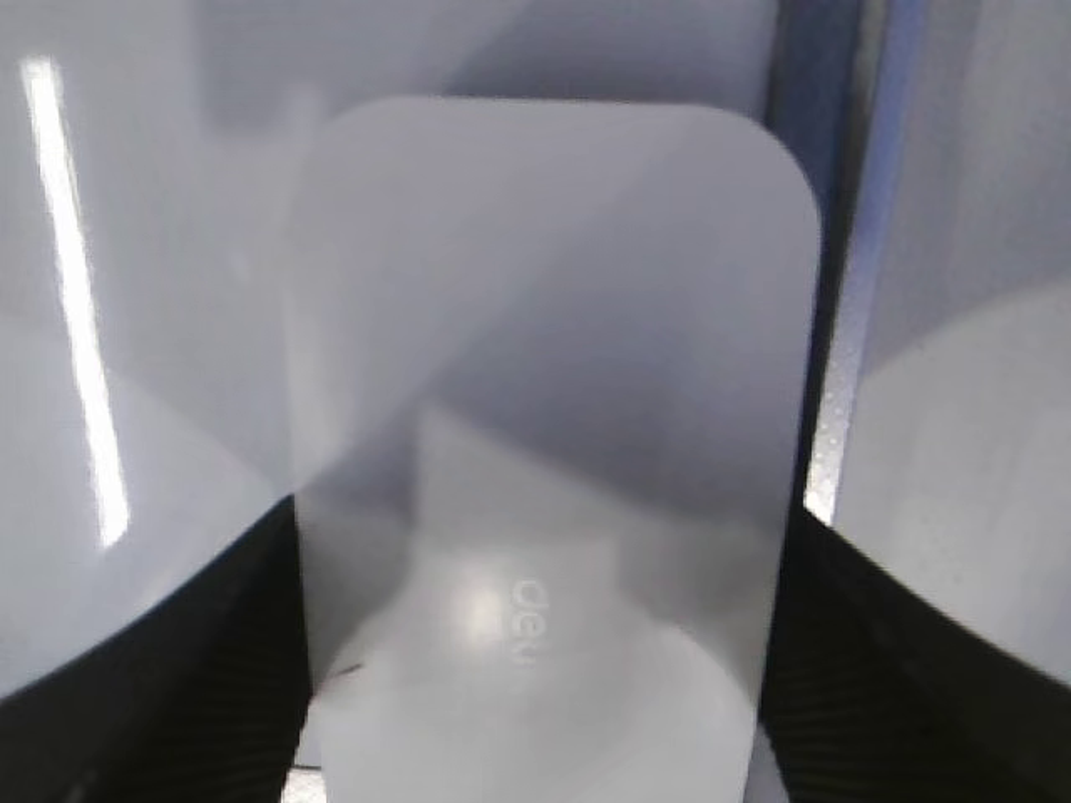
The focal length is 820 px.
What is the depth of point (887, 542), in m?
0.146
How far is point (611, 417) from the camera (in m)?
0.097
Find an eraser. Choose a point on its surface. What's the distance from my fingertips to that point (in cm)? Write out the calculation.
Where the fingertips would meet: pixel (531, 542), depth ≈ 12.1 cm
Eraser: pixel (544, 454), depth ≈ 9.8 cm
Ahead = object depth - fingertip depth = 9.8 - 12.1 = -2.3 cm
Right of the fingertips ≈ 0.2 cm
Down from the fingertips ≈ -1.5 cm
Distance = √(ahead² + right² + down²) = √((-2.3)² + 0.2² + (-1.5)²) = 2.8 cm
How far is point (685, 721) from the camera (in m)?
0.108
